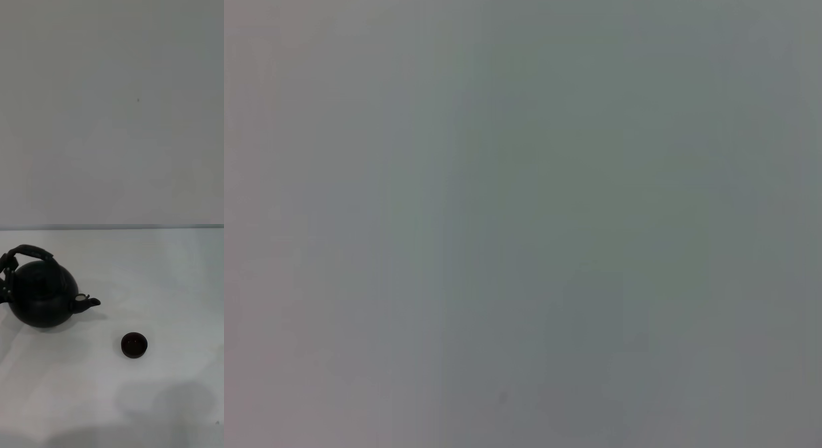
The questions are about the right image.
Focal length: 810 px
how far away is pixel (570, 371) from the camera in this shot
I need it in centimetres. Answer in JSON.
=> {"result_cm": 41.4}
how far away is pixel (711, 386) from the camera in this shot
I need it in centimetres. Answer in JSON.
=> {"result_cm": 44.2}
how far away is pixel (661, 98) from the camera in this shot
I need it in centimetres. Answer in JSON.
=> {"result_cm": 43.3}
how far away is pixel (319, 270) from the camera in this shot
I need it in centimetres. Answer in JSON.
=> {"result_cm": 36.8}
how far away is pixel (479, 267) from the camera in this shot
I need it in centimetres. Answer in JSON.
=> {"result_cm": 40.0}
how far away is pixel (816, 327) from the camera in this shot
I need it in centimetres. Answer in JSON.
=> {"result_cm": 47.0}
